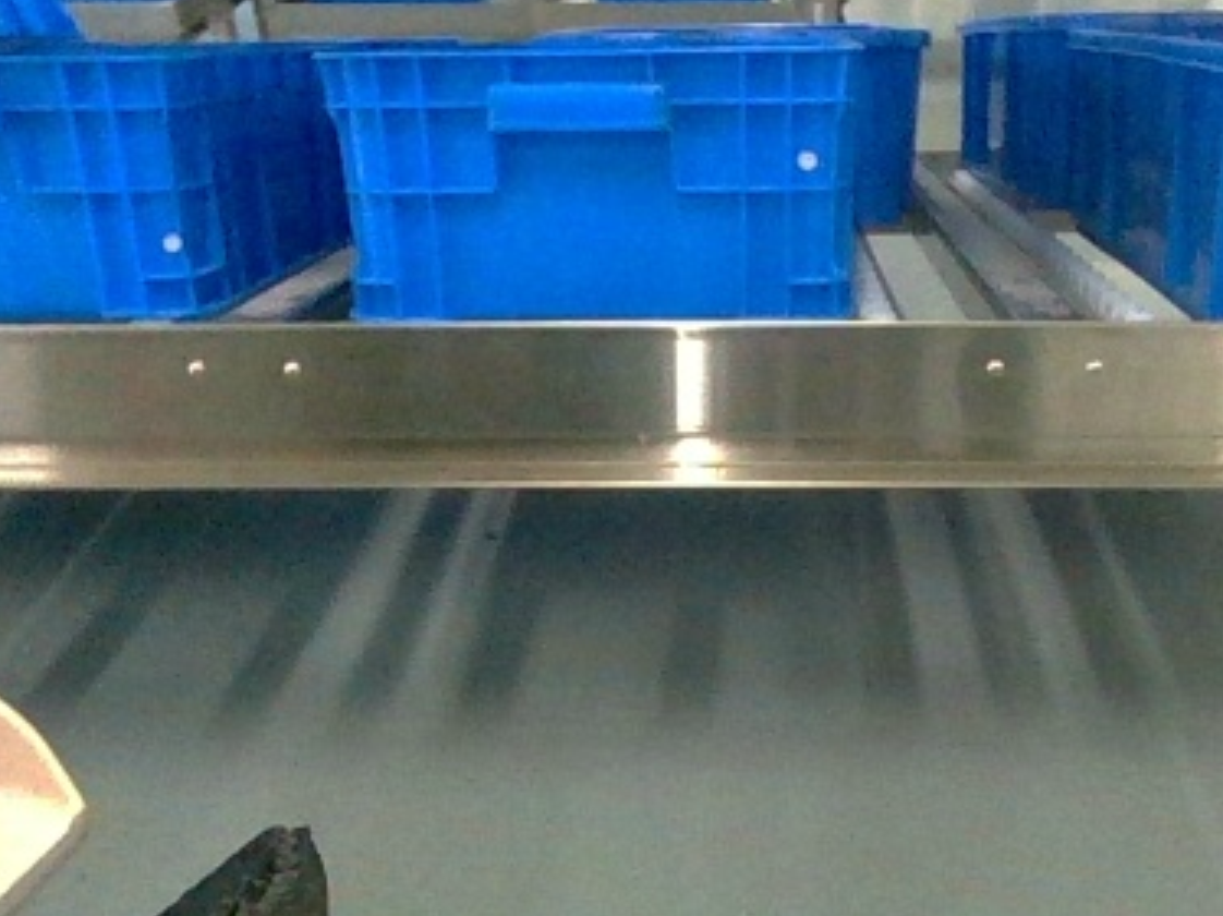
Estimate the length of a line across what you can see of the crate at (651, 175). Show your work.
Physical size ≈ 29.7 cm
Endpoints: (350, 182), (850, 172)
Size in pixels = √((850 − 350)² + (182 − 172)²) = 500 px
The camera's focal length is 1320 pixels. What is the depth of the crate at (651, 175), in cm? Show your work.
Depth = focal length × physical size ÷ size in pixels = 1320 × 29.7 ÷ 500 = 78.4 cm
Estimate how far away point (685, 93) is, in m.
0.752
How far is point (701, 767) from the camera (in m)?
0.986
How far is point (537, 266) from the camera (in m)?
0.805
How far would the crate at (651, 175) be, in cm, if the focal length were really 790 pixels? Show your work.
Depth = focal length × physical size ÷ size in pixels = 790 × 29.7 ÷ 500 = 46.9 cm
